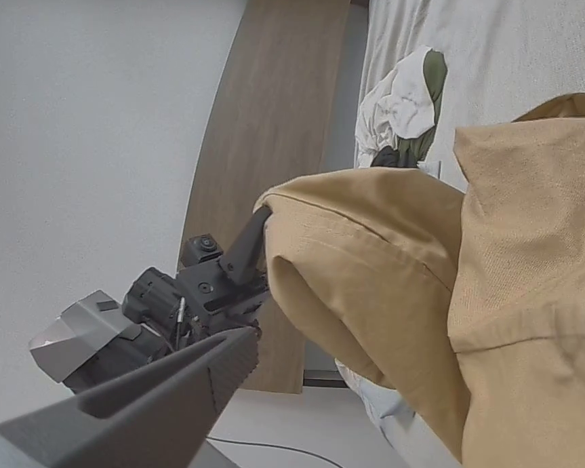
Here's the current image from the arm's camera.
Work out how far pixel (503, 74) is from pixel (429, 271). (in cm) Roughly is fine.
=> Roughly 22 centimetres
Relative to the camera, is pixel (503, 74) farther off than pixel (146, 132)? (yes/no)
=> No
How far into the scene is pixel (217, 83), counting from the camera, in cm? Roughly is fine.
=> Roughly 120 centimetres
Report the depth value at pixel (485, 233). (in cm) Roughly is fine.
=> Roughly 15 centimetres
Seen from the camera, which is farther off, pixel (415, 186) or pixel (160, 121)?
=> Pixel (160, 121)
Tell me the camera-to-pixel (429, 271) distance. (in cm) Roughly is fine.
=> Roughly 20 centimetres
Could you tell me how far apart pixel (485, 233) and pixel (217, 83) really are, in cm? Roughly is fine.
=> Roughly 123 centimetres
